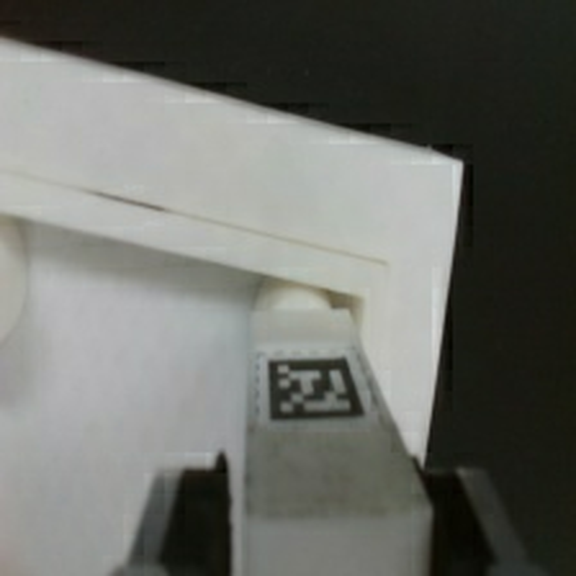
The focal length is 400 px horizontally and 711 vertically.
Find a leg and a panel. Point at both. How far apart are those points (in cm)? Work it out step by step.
Leg: at (320, 425), depth ≈ 7.4 cm
Panel: at (181, 232), depth ≈ 12.3 cm
Offset across the image ≈ 4.5 cm
Depth offset = 12.3 - 7.4 = 4.9 cm
Total distance = √(offset across the image² + depth offset²) = √(4.5² + 4.9²) = 6.7 cm
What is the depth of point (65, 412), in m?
0.157
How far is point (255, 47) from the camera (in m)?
0.143
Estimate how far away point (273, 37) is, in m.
0.143
